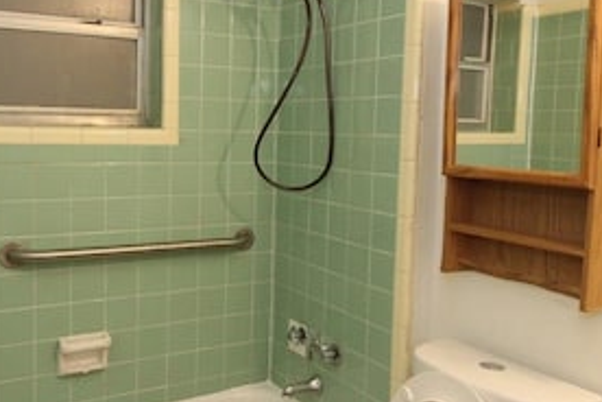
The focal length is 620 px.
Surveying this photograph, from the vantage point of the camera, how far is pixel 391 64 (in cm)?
183

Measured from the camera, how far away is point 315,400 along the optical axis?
2.20m

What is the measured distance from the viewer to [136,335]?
7.14 feet

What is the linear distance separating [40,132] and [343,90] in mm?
982

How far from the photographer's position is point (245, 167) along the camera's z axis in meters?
2.34

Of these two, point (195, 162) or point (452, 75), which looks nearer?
point (452, 75)

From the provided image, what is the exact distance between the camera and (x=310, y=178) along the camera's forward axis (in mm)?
2209

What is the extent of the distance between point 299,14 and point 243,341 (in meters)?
1.24

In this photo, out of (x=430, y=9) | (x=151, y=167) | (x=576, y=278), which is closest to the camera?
(x=576, y=278)

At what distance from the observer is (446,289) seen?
5.94ft

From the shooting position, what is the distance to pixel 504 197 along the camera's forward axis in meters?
1.64

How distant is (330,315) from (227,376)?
55cm

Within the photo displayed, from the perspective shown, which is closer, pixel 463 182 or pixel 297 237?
pixel 463 182

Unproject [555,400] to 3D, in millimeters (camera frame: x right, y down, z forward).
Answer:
(533, 423, 1386)

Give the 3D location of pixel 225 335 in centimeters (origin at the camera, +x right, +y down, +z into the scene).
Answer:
(-29, 51, 237)

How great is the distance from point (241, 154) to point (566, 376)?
1.30m

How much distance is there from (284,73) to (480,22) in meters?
0.89

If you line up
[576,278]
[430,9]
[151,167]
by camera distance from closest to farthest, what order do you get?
1. [576,278]
2. [430,9]
3. [151,167]

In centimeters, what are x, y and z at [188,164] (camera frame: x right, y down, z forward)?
(-41, -13, 221)

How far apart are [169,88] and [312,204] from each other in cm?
65

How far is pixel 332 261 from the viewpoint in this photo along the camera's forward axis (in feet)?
6.94

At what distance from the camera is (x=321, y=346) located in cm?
212

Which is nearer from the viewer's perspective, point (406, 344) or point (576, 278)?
point (576, 278)
